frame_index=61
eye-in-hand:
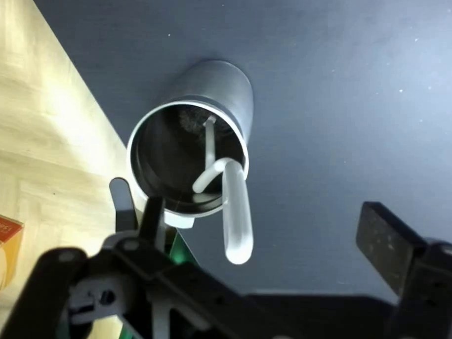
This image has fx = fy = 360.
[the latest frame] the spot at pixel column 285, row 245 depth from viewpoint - 54.0 cm
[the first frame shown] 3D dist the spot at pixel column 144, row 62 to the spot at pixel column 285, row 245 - 32.3 cm
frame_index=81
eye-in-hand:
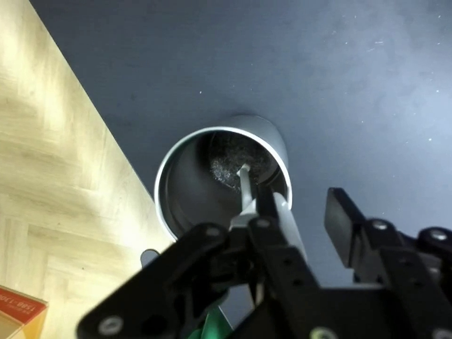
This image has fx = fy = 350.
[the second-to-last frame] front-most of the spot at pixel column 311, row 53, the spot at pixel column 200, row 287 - the spot at pixel column 200, row 287
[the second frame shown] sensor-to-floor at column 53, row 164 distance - 128.1 cm
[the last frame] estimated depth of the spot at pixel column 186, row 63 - 42.8 cm
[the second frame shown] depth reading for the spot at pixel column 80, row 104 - 123.2 cm
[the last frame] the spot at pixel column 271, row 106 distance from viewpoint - 42.4 cm
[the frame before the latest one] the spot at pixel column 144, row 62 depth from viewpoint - 45.0 cm
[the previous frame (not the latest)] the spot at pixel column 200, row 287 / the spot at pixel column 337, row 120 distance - 41.2 cm
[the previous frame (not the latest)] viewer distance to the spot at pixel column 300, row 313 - 9.1 cm
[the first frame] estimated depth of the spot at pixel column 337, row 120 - 46.4 cm
